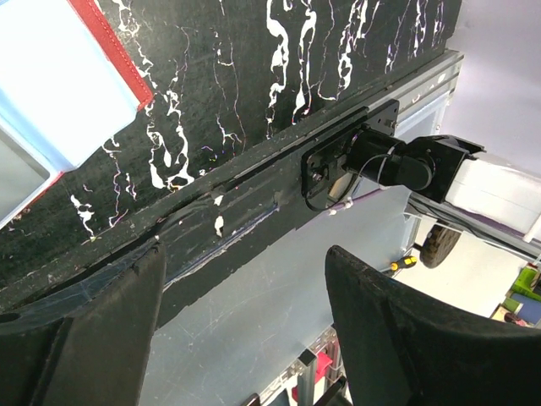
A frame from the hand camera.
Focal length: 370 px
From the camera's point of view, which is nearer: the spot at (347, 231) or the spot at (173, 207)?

the spot at (173, 207)

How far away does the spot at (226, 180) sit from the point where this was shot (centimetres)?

37.2 cm

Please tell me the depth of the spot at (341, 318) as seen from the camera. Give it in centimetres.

12.5 cm

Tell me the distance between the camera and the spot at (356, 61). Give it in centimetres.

43.4 cm

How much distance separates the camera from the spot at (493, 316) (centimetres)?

261.0 cm

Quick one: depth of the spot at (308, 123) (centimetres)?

42.2 cm

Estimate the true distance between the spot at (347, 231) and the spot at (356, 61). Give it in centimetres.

30.0 cm

